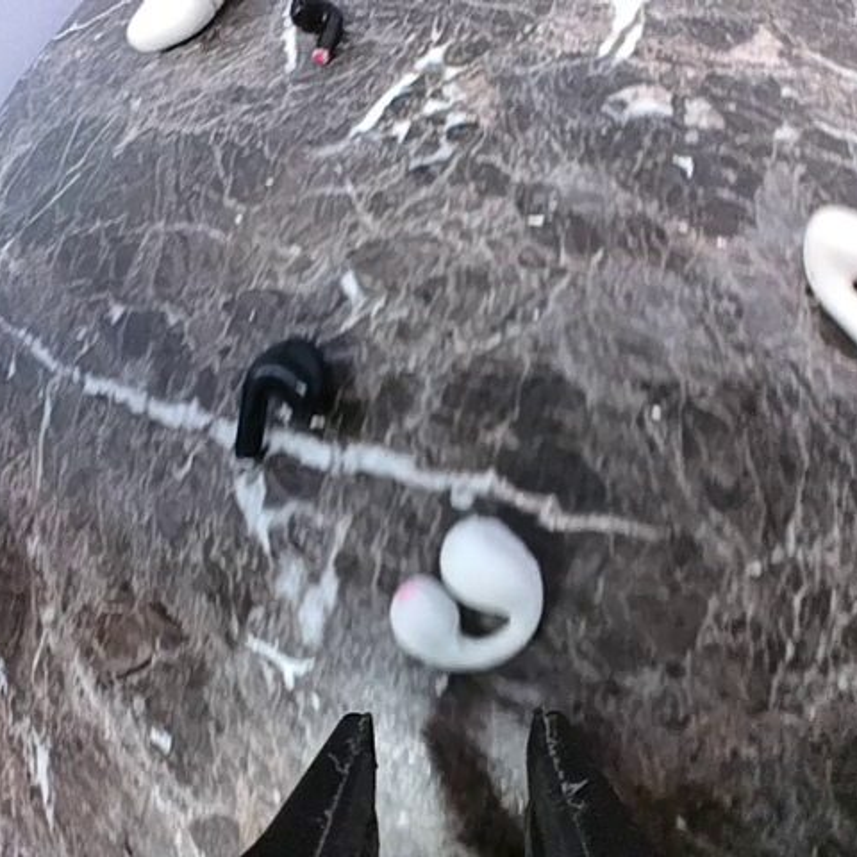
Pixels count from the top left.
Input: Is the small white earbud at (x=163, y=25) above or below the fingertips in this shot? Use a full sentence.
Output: The small white earbud at (x=163, y=25) appears above the fingertips in the shot.
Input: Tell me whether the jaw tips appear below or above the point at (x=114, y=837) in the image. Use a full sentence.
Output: The jaw tips appear above the point at (x=114, y=837) in the image.
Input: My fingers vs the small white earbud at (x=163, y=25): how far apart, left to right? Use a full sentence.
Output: Compared with the fingertips, the small white earbud at (x=163, y=25) sits off to the side by 129 mm left.
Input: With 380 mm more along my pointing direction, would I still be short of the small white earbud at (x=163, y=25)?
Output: no
